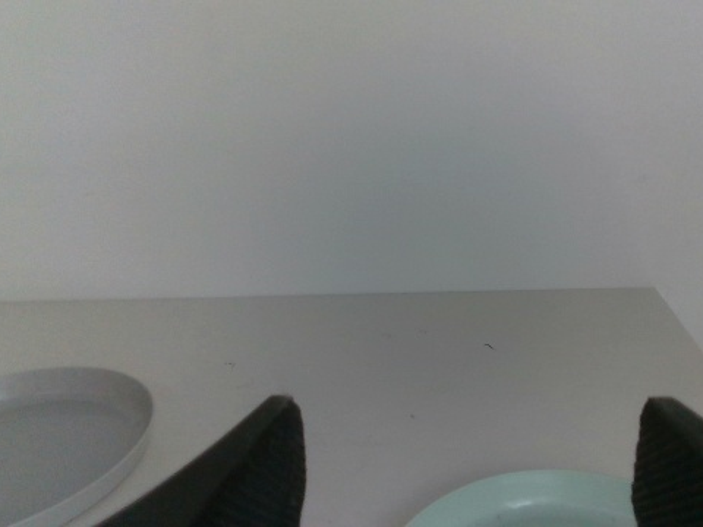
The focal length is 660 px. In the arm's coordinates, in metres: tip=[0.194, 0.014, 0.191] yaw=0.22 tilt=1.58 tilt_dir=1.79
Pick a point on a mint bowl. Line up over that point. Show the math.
Mint bowl: at (557, 496)
Spot straight below the gripper: below the image
Gap right in the image ≈ 0.054 m
Gap up in the image ≈ 0.200 m
Image right, in the arm's axes = (cos(yaw), sin(yaw)) = (cos(0.22), sin(0.22)) = (0.976, 0.218)
Image up, in the arm's axes = (-sin(yaw), cos(yaw)) = (-0.218, 0.976)
Move = gap right × image right + gap up × image up = 0.054 × (0.976, 0.218) + 0.200 × (-0.218, 0.976) = (0.009, 0.207) m
Target = tip + move = (0.194, 0.014) + (0.009, 0.207) = (0.203, 0.221) m
Distance to move = √(0.009² + 0.207²) = 0.207 m
Already lined up (within 0.02 m)? 0.207 ≥ 0.02, so no
